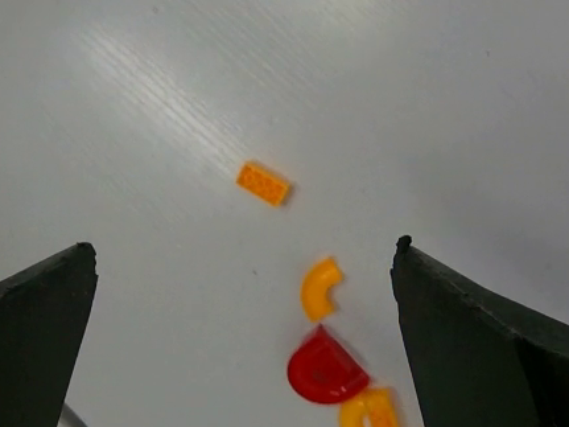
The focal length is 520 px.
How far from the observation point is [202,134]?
0.337 metres

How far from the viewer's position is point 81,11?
34.1cm

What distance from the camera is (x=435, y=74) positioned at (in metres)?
0.297

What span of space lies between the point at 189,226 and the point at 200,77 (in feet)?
0.328

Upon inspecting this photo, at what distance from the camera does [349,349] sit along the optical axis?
341 millimetres

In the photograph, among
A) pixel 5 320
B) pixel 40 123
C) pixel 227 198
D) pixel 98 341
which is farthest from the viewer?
pixel 98 341

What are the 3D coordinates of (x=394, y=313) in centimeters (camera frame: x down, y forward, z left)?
(6.2, 33.0, -6.8)

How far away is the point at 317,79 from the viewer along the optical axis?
313mm

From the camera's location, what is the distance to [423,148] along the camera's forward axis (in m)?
0.307

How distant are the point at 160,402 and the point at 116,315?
0.238 ft

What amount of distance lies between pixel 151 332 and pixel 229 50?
0.206 meters

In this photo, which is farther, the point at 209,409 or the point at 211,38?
the point at 209,409

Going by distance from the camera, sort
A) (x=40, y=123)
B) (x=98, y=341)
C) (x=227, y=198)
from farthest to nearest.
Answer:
1. (x=98, y=341)
2. (x=40, y=123)
3. (x=227, y=198)

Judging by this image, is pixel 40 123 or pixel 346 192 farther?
pixel 40 123

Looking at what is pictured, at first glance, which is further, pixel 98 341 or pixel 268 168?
pixel 98 341

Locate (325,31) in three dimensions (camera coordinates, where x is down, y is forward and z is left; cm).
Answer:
(-10.9, 30.7, -2.4)

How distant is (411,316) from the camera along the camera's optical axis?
13.3cm

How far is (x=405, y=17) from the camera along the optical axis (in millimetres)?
295

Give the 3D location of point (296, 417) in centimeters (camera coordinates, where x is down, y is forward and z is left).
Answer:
(13.9, 36.0, -0.8)

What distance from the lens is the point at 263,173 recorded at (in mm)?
325

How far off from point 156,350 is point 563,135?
0.298 m

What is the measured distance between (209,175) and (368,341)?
5.88 inches

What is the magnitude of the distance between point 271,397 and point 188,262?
0.358 ft
